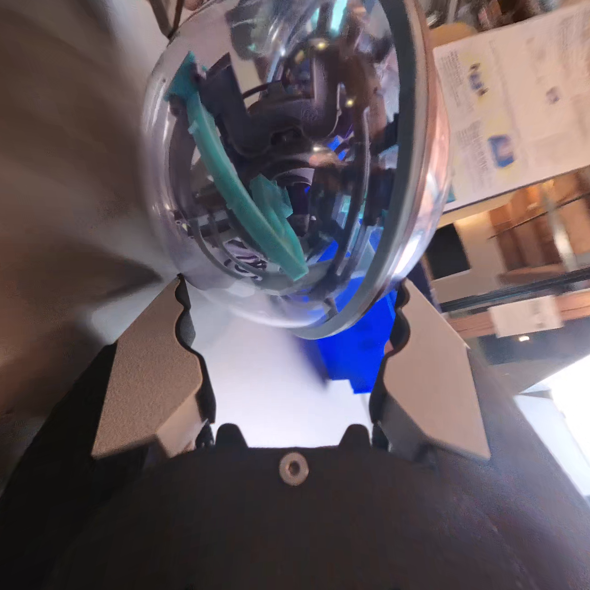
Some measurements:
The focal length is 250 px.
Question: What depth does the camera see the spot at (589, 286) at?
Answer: It's about 122.8 inches away.

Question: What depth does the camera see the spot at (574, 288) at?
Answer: It's about 130.4 inches away.

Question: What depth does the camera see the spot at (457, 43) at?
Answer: It's about 17.5 inches away.

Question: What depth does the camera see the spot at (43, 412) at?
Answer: It's about 3.3 inches away.

